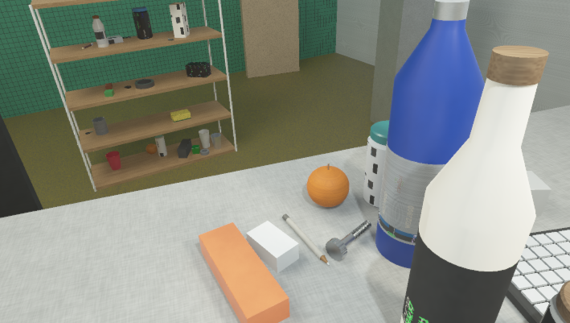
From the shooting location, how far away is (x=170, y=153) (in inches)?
92.49

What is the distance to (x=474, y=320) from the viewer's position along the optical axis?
0.309m

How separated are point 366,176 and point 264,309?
0.272 m

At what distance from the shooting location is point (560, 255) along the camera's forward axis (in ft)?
1.545

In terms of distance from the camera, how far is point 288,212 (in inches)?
23.08

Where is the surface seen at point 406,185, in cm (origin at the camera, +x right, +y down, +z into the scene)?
(13.7, 2.7, 42.6)

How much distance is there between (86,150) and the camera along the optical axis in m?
1.919

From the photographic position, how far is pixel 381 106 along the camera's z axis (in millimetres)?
2527

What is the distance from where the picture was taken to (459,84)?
361 millimetres

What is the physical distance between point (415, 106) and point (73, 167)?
2.392 meters

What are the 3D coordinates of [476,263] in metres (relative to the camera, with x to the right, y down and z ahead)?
(0.140, 0.075, 0.278)

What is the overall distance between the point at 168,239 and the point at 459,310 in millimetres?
389

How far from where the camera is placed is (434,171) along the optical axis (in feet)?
1.330

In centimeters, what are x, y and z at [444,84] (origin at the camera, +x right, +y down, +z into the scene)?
(15.2, -7.3, 36.2)

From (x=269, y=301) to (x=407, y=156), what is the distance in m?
0.217

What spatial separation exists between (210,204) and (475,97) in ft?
1.358

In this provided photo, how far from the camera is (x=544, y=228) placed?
0.539 meters

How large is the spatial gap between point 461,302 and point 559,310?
0.089 metres
